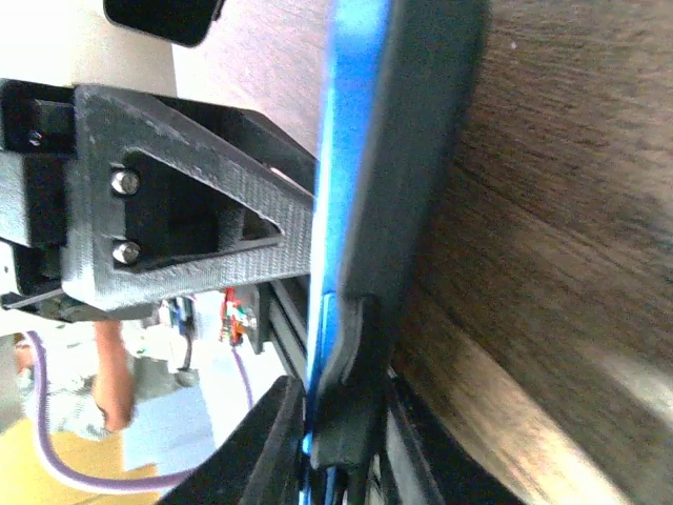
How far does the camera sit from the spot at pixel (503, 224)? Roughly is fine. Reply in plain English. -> The distance between the lens and the spot at pixel (503, 224) is 96 mm.
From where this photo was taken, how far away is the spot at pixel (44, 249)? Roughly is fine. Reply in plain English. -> Seen from the camera, the spot at pixel (44, 249) lies at a depth of 123 mm.
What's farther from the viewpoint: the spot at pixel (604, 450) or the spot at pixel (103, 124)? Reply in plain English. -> Given the spot at pixel (604, 450) and the spot at pixel (103, 124), the farther one from the lens is the spot at pixel (103, 124).
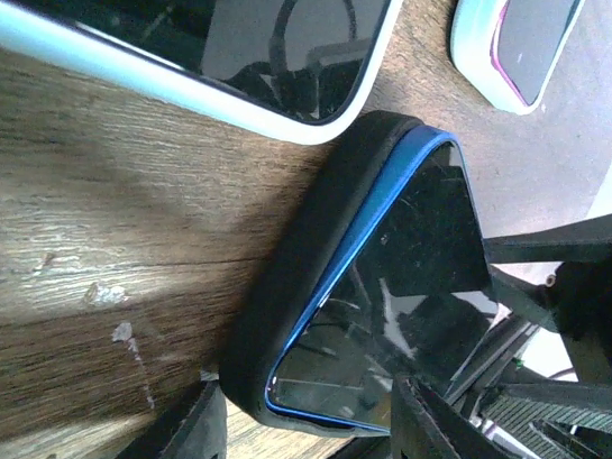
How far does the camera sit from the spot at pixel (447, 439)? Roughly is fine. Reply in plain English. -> The distance between the lens and the spot at pixel (447, 439) is 64 mm.
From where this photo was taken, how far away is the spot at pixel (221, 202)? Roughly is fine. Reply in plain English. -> Seen from the camera, the spot at pixel (221, 202) lies at a depth of 78 mm.
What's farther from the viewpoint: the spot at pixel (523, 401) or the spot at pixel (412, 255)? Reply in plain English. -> Given the spot at pixel (523, 401) and the spot at pixel (412, 255), the farther one from the lens is the spot at pixel (523, 401).
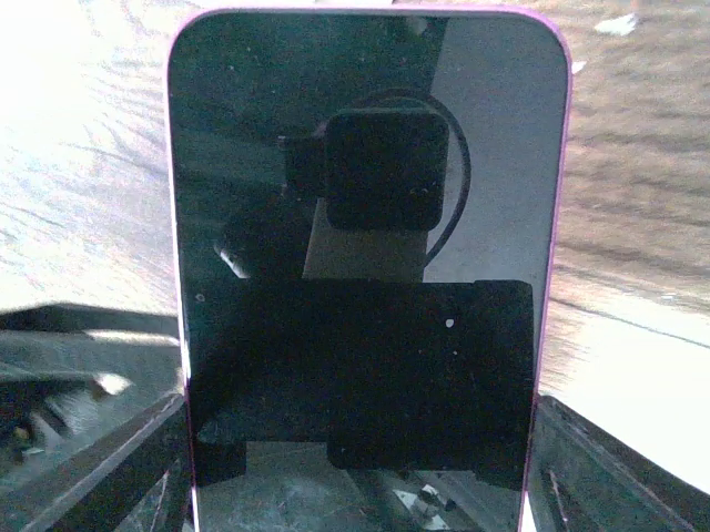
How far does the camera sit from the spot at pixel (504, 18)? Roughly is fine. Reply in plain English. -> The distance between the lens and the spot at pixel (504, 18) is 72 mm.
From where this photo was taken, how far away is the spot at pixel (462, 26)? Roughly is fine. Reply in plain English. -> Seen from the camera, the spot at pixel (462, 26) lies at a depth of 72 mm.
